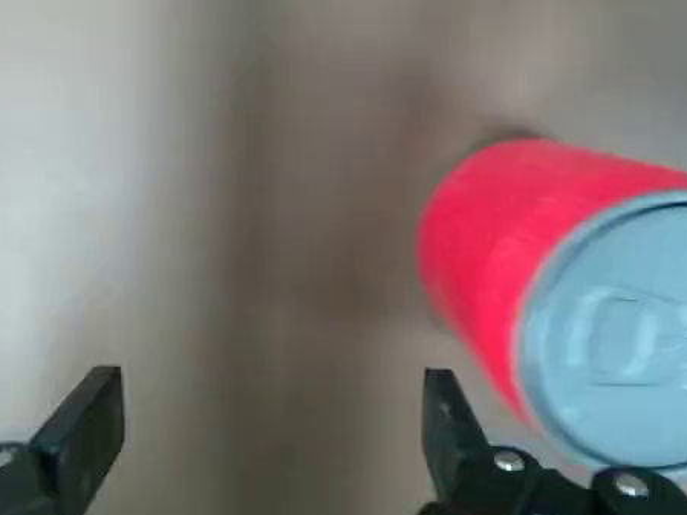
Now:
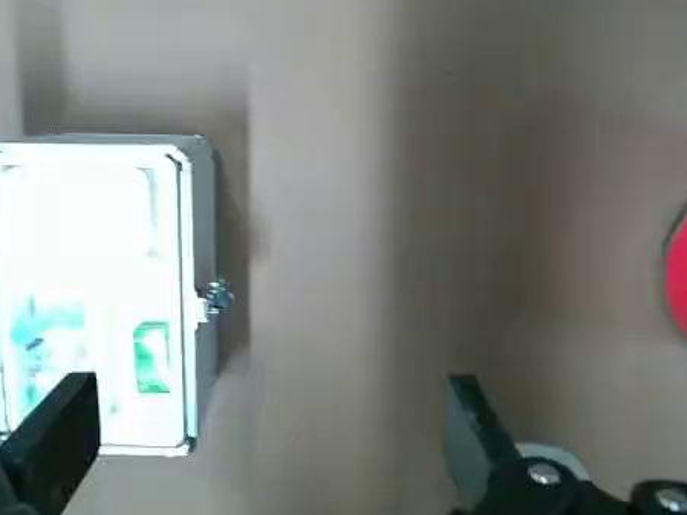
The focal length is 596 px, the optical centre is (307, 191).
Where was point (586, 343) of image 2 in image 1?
[336, 326]
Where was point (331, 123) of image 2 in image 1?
[33, 55]
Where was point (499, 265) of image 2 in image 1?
[232, 231]
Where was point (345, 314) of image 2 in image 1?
[56, 280]
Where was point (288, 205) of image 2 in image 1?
out of view
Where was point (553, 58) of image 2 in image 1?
out of view
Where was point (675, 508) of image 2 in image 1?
on the gripper
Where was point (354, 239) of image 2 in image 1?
[63, 193]
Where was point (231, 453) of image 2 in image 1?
out of view
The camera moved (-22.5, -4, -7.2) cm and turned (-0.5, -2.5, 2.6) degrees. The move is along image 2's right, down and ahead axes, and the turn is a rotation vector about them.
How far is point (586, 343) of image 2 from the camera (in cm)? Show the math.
Match in image 1: (336, 326)
Lens distortion: small
Without the rotation = (336, 326) rotated by (0.5, 2.5, -2.6) degrees = (368, 319)
Disparity in x = 368 - 586 = -218 px
Pixels from centre = 368 - 307 = 61 px
Depth = (focal length * move right - pixels from centre * move ahead) / disparity = (596 * (-22.5) - 61 * (-7.2)) / (-218) = (-13410 - (-439.2)) / (-218) = -12970.8 / (-218) = 59.5 cm
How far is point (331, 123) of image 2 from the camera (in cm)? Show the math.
Match in image 1: (33, 55)
Lens distortion: small
Without the rotation = (33, 55) rotated by (0.5, 2.5, -2.6) degrees = (58, 64)
Disparity in x = 58 - 331 = -273 px
Pixels from centre = 58 - 307 = -249 px
Depth = (focal length * move right - pixels from centre * move ahead) / disparity = (596 * (-22.5) - (-249) * (-7.2)) / (-273) = (-13410 - 1792.8) / (-273) = -15202.8 / (-273) = 55.7 cm
